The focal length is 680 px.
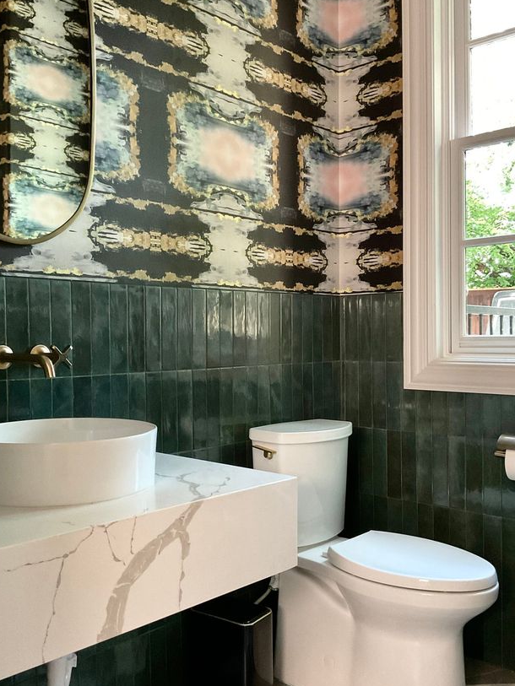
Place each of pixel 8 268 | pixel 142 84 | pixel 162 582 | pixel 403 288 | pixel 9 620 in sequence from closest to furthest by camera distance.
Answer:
pixel 9 620 → pixel 162 582 → pixel 8 268 → pixel 142 84 → pixel 403 288

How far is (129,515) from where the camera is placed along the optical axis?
3.90ft

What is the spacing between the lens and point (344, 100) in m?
2.58

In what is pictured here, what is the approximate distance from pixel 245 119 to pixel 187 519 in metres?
1.44

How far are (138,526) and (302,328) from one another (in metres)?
1.36

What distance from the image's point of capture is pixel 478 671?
7.10ft

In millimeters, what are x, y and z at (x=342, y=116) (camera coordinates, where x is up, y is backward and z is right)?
(856, -2590, 321)

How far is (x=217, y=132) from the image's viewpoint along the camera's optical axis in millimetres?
2133

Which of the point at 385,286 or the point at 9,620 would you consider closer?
the point at 9,620

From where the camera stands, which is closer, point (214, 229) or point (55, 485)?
point (55, 485)

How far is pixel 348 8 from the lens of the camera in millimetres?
2576

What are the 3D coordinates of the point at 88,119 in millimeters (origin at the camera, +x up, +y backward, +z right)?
(578, -1756, -438)

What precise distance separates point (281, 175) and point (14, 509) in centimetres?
153

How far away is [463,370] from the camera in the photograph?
2.22 meters

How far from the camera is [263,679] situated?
6.35 ft

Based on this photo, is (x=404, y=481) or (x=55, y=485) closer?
(x=55, y=485)

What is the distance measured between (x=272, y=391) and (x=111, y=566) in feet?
4.03

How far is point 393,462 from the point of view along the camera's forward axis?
2422 millimetres

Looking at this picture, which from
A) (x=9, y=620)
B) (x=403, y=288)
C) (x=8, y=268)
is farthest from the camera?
(x=403, y=288)

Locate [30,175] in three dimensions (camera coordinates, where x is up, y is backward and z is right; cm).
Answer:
(41, -164, -55)

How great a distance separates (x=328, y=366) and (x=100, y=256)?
42.0 inches

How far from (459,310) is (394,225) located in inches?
14.7

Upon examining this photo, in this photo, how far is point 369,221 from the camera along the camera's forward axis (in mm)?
2495
